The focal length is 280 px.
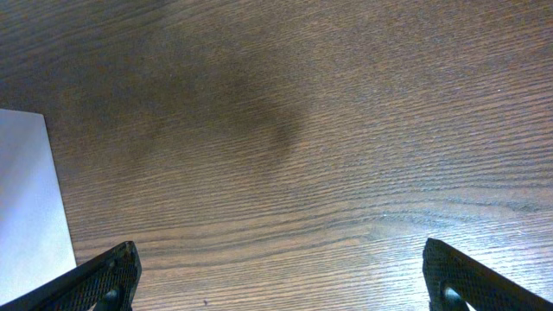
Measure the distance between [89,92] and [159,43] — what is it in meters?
0.064

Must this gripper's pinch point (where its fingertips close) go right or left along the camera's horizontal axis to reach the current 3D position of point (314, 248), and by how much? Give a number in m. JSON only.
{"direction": "right", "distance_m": 0.027}

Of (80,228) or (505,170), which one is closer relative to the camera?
(505,170)

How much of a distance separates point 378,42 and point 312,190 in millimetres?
102

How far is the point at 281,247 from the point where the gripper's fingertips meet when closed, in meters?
0.095

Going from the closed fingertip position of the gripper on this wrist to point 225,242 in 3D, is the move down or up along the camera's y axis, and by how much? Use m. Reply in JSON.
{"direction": "down", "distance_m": 0.025}

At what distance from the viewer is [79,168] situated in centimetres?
20.6

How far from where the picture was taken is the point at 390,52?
0.569ft

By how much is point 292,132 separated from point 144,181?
4.34 inches

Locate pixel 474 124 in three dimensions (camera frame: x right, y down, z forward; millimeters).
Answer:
(121, -18, 167)

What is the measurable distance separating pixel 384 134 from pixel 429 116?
2.9 centimetres

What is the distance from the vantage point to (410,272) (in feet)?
0.572

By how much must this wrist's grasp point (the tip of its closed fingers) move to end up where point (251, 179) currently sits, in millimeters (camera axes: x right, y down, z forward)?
(-15, -18, 93)

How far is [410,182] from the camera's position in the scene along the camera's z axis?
0.173 meters

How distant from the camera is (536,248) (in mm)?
164

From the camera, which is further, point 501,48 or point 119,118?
point 119,118

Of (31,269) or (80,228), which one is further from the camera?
(80,228)

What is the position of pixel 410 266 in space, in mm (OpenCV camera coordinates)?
(86, 70, 174)

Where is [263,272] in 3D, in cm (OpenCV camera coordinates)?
(-0.7, 7.9, 18.7)

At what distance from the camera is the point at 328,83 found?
0.179m

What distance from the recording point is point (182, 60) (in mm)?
193

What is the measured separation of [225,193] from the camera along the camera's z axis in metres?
0.190

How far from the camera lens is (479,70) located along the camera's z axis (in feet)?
0.546

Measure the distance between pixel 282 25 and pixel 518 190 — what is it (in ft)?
0.577

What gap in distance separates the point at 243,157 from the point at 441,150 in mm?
124
